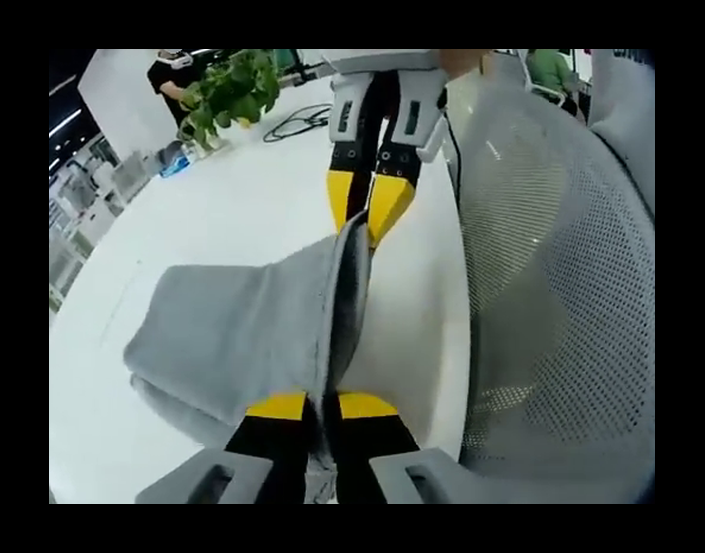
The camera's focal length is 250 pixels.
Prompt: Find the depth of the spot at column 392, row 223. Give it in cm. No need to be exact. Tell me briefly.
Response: Close to 16 cm.

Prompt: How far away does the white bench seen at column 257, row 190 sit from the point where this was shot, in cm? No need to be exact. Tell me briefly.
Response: Close to 43 cm.

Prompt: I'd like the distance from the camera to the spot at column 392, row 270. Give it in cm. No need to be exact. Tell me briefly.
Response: 26 cm or so.

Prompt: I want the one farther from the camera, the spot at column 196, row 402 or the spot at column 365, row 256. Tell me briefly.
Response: The spot at column 196, row 402 lies farther out.

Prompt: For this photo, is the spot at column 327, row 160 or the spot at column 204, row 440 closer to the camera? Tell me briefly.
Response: The spot at column 204, row 440.

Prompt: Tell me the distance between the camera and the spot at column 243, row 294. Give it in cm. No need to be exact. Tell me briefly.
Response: It's 26 cm away.

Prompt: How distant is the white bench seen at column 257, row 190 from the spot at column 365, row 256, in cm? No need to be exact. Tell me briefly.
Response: ~36 cm

